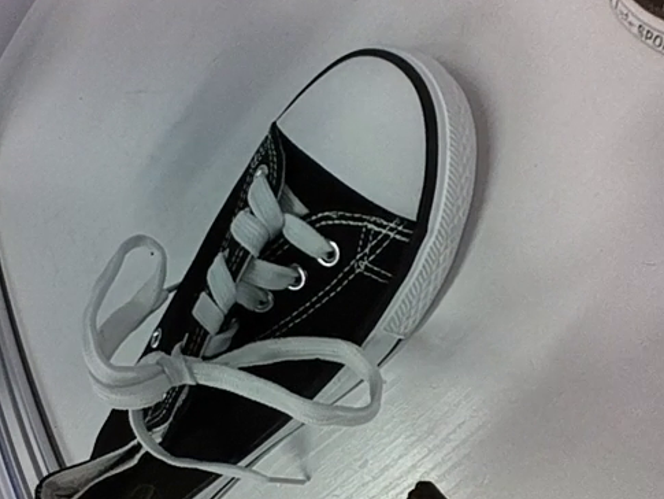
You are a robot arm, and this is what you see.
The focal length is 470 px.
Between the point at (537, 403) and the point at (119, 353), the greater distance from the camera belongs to the point at (119, 353).
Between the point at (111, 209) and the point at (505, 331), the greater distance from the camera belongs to the point at (111, 209).
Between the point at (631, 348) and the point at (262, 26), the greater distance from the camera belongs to the point at (262, 26).
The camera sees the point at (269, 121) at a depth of 8.9 inches.
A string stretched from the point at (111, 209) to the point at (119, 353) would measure 3.6 inches.
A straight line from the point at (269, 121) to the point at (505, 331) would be 5.8 inches long.
